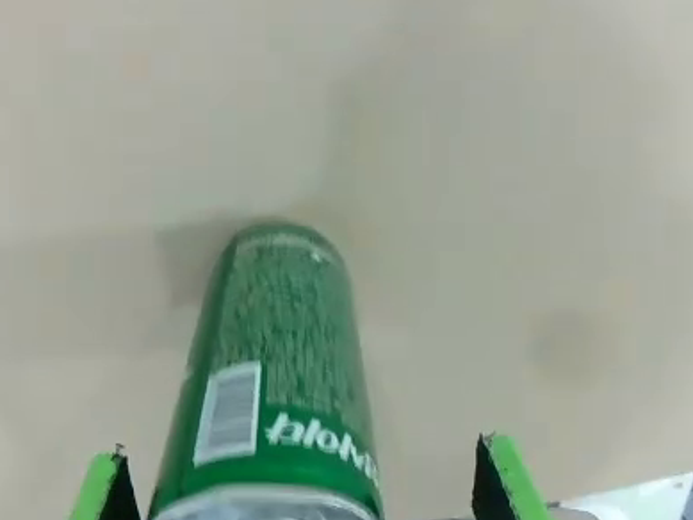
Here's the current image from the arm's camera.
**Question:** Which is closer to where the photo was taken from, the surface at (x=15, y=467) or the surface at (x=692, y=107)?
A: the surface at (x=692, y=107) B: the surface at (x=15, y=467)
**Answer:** A

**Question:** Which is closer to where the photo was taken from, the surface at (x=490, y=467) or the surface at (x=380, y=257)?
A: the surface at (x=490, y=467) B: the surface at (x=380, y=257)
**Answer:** A

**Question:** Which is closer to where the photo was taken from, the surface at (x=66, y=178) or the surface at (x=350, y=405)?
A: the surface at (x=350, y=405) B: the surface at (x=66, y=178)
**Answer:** A

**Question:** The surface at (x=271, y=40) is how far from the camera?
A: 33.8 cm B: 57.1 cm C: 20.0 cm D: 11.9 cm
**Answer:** C

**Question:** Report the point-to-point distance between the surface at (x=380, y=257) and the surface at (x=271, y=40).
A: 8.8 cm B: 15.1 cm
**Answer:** A

